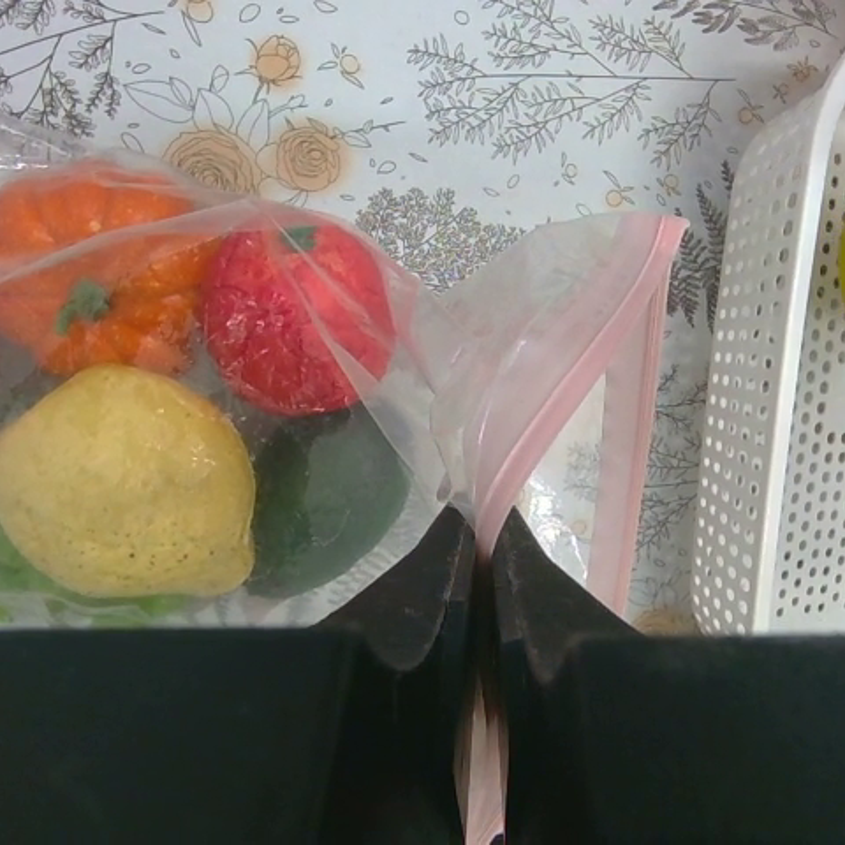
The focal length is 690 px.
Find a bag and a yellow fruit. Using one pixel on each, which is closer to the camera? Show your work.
Bag: pixel (212, 412), depth ~ 24.1 cm
Yellow fruit: pixel (118, 483), depth ~ 21.9 cm
Comparison: 21.9 < 24.1
Closer: yellow fruit
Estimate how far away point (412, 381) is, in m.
0.271
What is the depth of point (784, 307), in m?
0.284
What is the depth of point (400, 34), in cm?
29.5
